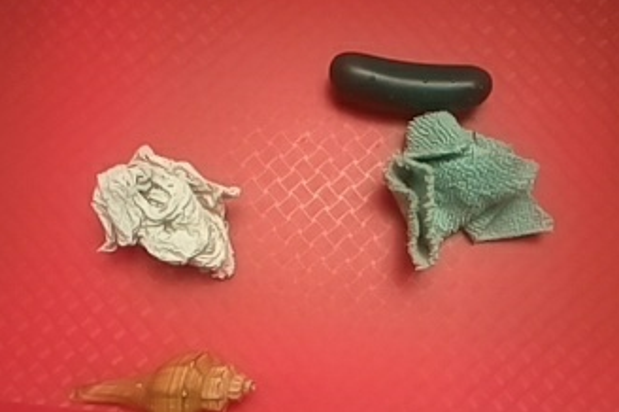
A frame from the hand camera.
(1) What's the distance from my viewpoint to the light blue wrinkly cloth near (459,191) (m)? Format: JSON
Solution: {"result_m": 0.27}
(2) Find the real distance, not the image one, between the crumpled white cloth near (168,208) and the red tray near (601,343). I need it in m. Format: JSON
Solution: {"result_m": 0.21}
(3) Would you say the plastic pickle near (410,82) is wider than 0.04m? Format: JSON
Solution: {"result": false}
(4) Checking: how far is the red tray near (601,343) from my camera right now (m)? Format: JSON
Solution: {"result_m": 0.29}
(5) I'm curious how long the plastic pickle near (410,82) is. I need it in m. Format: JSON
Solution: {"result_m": 0.07}
